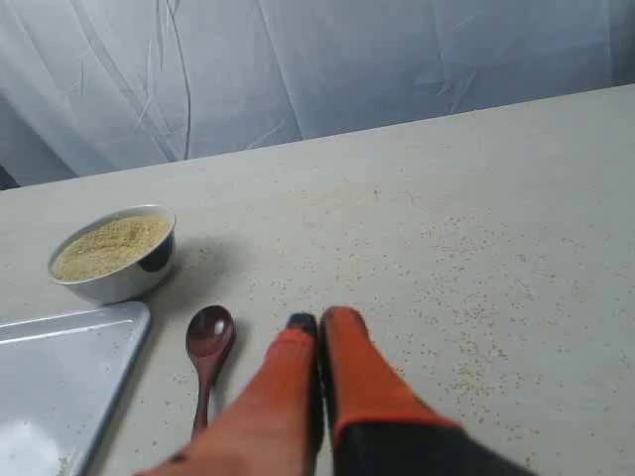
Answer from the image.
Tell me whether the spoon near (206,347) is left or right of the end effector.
left

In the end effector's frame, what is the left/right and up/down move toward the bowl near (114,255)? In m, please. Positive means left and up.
(+0.188, -0.122)

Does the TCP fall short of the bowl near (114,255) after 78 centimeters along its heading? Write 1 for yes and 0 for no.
0

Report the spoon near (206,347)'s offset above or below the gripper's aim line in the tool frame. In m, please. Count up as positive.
-0.153

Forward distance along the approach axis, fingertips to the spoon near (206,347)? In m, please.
0.221

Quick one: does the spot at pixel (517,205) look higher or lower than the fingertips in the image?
higher

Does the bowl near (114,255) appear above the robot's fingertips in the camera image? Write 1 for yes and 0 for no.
1

